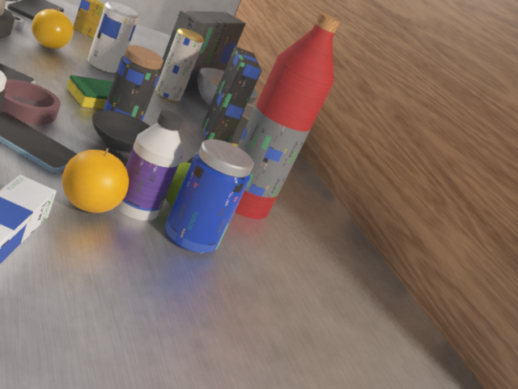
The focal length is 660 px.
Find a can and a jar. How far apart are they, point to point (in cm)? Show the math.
Can: at (179, 65), depth ≈ 125.6 cm
Jar: at (134, 82), depth ≈ 105.3 cm
Difference in the image plane ≈ 8.1 cm
Depth difference = 125.6 - 105.3 = 20.3 cm
Straight-line distance = sqrt(difference in the image plane^2 + depth difference^2) = sqrt(8.1^2 + 20.3^2) = 21.9 cm
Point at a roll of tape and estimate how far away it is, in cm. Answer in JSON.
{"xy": [31, 95], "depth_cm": 103.9}
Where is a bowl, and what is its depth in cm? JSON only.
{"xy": [118, 129], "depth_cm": 106.6}
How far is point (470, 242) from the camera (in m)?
0.93
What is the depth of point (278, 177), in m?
0.98
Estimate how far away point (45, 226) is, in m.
0.77
